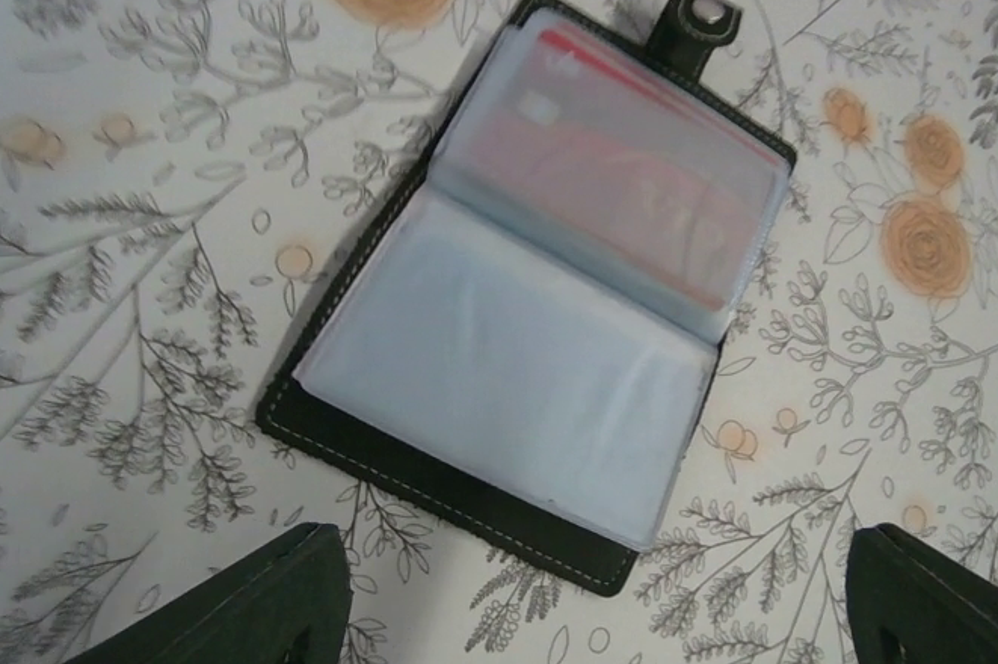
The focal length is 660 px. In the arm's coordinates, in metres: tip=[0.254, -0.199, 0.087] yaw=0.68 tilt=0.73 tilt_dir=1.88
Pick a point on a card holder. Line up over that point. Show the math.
Card holder: at (508, 436)
Going straight down, the gripper lands at: (509, 527)
Offset right in the picture: about -0.002 m
Offset up in the picture: about 0.023 m
Picture right, in the arm's axes = (cos(yaw), sin(yaw)) = (cos(0.68), sin(0.68)) = (0.778, 0.629)
Picture up, in the arm's axes = (-sin(yaw), cos(yaw)) = (-0.629, 0.778)
Move = offset right * picture right + offset up * picture up = -0.002 * (0.778, 0.629) + 0.023 * (-0.629, 0.778) = (-0.016, 0.017) m
New position = tip + move = (0.254, -0.199) + (-0.016, 0.017) = (0.238, -0.182) m
Distance to move = sqrt((-0.016)^2 + 0.017^2) = 0.023 m
Lined up already (within 0.02 m)? 0.023 >= 0.02, so no
